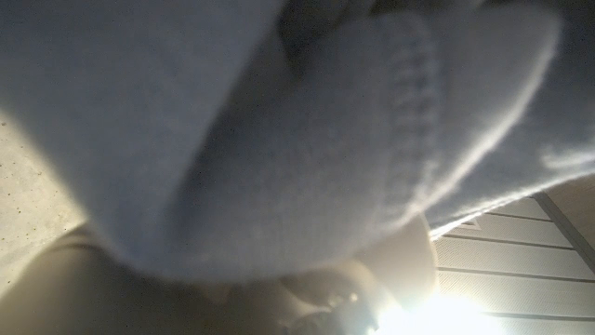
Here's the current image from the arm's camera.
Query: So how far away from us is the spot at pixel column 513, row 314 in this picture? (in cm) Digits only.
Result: 116.5
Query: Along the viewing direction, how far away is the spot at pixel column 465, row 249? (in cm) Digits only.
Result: 131.6
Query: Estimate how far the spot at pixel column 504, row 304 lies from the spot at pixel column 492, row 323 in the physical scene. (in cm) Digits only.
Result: 14.9
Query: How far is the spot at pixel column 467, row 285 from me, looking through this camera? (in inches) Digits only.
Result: 47.5
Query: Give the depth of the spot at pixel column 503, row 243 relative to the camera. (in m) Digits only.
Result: 1.389
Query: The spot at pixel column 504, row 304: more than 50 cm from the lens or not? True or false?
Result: true
